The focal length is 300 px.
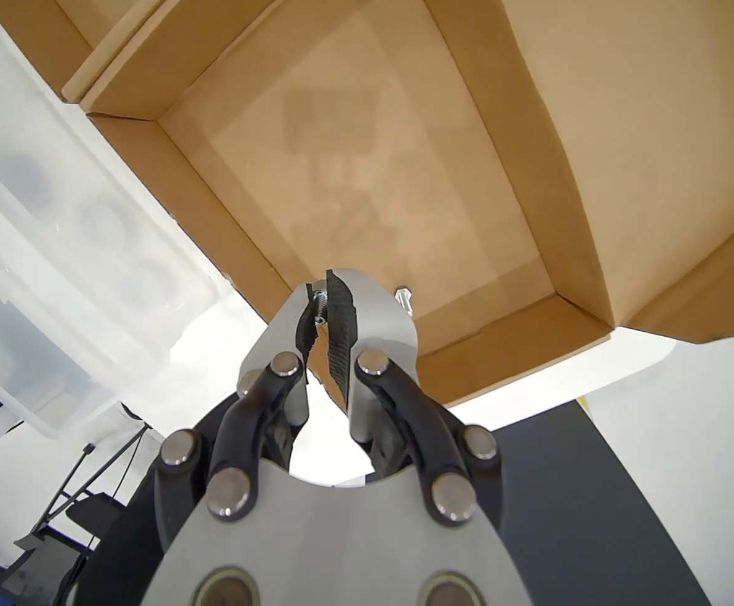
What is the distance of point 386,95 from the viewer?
0.659 ft

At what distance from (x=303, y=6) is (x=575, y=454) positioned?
3.375ft

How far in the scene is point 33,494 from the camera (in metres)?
1.879

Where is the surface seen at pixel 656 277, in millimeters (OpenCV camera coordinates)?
(200, -18, 203)

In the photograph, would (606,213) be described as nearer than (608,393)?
Yes

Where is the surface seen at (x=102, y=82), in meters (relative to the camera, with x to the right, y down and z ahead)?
(-0.147, -0.122, 0.140)

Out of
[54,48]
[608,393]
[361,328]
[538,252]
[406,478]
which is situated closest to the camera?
[406,478]

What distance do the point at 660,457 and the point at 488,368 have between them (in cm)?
201.8

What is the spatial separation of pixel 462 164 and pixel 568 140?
0.255 ft

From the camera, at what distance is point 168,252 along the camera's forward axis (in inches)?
10.28

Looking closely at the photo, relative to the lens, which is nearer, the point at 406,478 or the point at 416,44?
the point at 406,478

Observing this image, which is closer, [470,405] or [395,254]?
[395,254]

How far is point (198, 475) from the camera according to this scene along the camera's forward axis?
6.5 centimetres

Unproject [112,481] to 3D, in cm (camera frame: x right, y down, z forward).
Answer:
(-151.0, 106.8, 163.0)

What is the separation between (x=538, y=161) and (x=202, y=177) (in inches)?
9.73

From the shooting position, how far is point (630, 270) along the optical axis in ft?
0.644

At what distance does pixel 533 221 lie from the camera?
0.776ft

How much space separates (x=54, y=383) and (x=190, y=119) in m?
0.325

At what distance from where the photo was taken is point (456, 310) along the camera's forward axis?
28.3 cm

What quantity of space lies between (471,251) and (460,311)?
0.059 metres

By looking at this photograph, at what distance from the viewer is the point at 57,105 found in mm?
200

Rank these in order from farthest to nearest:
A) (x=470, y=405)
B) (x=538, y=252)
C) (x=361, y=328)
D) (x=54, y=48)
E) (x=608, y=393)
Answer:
(x=608, y=393) → (x=470, y=405) → (x=538, y=252) → (x=54, y=48) → (x=361, y=328)

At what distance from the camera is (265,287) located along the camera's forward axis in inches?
9.38
